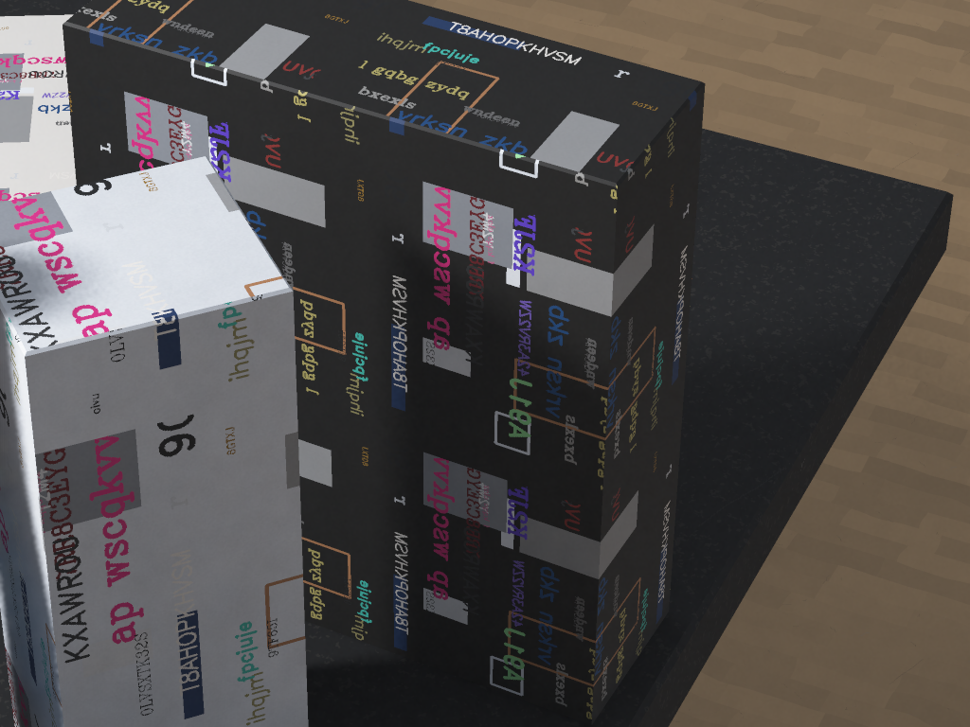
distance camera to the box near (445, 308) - 32.7 in.
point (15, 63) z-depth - 46.2 in.
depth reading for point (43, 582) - 30.8 in.
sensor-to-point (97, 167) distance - 34.0 in.
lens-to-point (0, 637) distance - 36.6 in.
